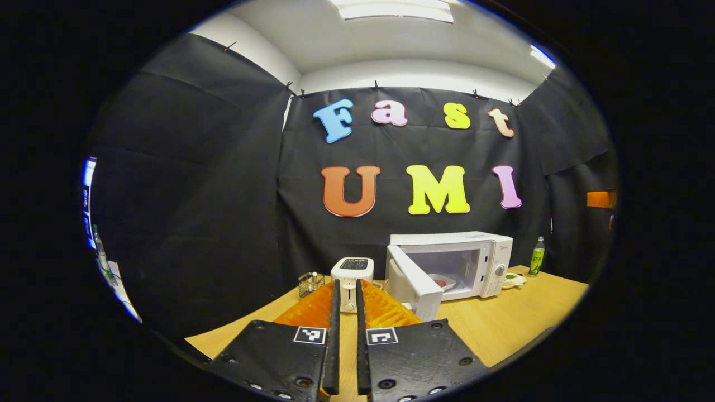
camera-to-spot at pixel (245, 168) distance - 72.4 cm
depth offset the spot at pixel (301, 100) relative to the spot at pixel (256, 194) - 24.2 cm
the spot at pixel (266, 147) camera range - 84.1 cm
